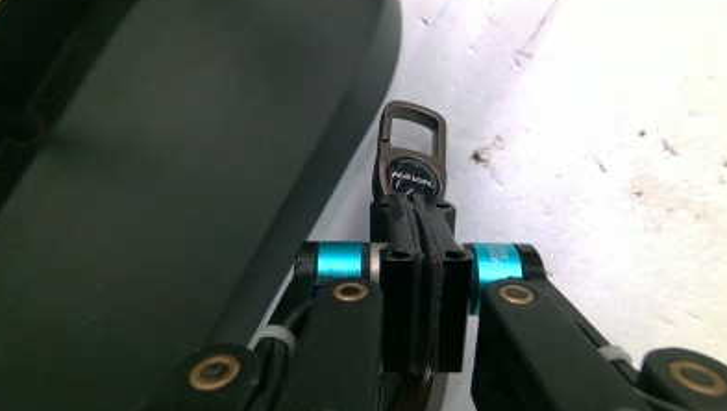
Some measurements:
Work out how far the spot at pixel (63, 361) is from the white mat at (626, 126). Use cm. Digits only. 22.5
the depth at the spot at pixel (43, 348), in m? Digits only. 0.161
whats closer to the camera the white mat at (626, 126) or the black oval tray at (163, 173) white mat
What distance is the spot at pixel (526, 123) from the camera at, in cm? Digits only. 13.9
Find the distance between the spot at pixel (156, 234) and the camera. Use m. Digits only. 0.160
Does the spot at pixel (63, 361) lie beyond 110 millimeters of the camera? yes
